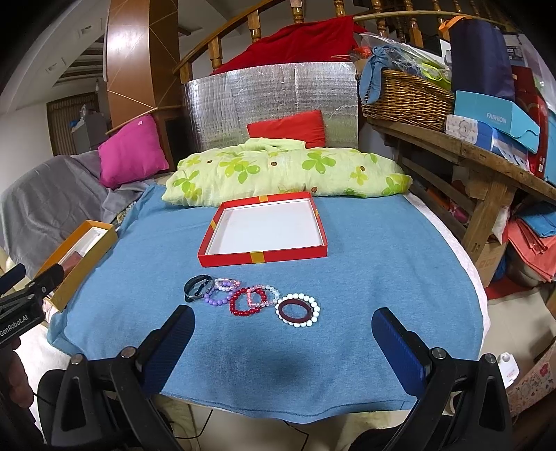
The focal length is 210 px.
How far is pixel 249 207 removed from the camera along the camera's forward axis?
0.625m

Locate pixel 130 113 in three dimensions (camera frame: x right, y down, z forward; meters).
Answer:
(-0.869, -0.756, 0.822)

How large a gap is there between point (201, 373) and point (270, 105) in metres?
1.225

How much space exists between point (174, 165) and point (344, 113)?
3.294ft

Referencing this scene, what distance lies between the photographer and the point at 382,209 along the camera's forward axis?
56.7 centimetres

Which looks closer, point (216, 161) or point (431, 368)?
point (431, 368)

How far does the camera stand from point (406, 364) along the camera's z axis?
6.7 centimetres

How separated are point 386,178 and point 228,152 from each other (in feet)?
2.031

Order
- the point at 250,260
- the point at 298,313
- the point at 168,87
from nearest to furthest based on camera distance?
the point at 298,313
the point at 250,260
the point at 168,87

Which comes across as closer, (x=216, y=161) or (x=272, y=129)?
(x=216, y=161)

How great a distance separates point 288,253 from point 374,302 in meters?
0.185

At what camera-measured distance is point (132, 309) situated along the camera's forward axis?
0.354 m

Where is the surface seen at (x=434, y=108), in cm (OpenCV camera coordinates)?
(57.7, -51.5, 52.4)

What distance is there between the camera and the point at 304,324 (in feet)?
1.003

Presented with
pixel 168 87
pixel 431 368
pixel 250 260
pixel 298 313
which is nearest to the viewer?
pixel 431 368

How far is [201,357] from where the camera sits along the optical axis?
0.278m

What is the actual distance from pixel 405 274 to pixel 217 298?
1.175 ft

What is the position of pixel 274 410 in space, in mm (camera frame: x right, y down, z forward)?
(-10, 232, 230)

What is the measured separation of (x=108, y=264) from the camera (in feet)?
1.593

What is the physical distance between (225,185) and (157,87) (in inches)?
34.33

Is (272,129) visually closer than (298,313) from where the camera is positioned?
No

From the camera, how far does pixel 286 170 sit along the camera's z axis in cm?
61.3

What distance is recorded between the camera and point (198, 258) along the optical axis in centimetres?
42.0
